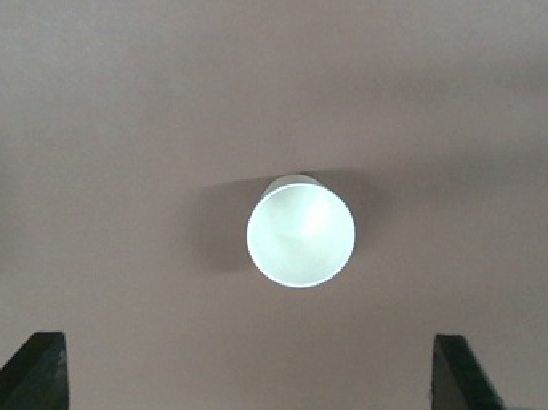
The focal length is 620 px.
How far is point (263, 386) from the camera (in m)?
0.544
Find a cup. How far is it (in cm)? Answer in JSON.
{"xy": [300, 223], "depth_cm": 47.3}
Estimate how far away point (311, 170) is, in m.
0.522
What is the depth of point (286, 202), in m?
0.469
